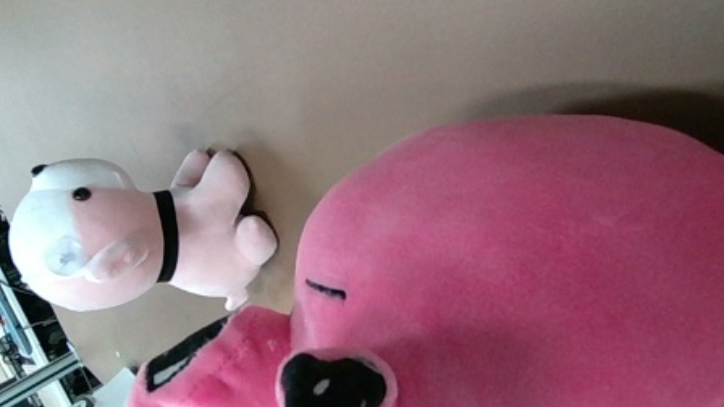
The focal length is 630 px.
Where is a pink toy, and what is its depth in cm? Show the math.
Pixel: (92, 239)
Opposite edges: (10, 231), (270, 228)
Span in the image = √((270 − 10)² + (231 − 228)²) = 260 px
Real span ≈ 18.6 cm
Depth = focal length × real span ÷ span in the image = 630 × 18.6 ÷ 260 = 45.1 cm
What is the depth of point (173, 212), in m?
0.47
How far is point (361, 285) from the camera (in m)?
0.19
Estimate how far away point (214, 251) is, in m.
0.49
